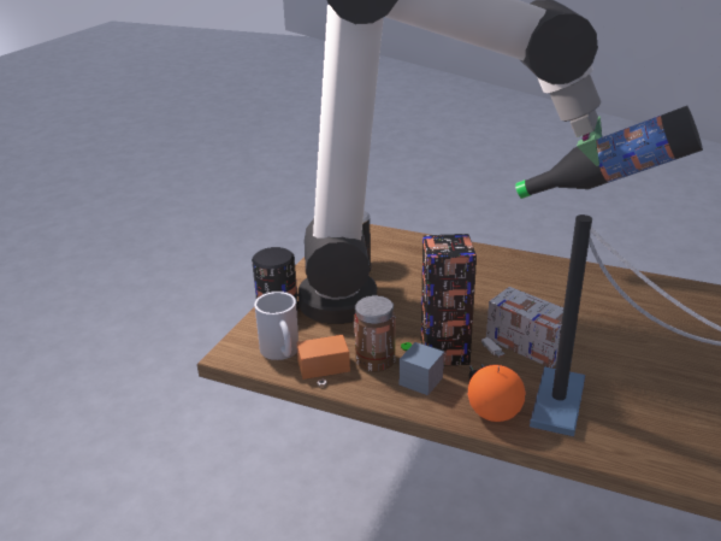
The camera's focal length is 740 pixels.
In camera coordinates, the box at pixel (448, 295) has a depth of 1118 mm.
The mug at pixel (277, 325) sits 1178 mm from the camera.
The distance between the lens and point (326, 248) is 1227 mm.
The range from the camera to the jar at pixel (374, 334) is 1134 mm.
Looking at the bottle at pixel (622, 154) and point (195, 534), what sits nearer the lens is the bottle at pixel (622, 154).
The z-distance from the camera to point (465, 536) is 1714 mm.
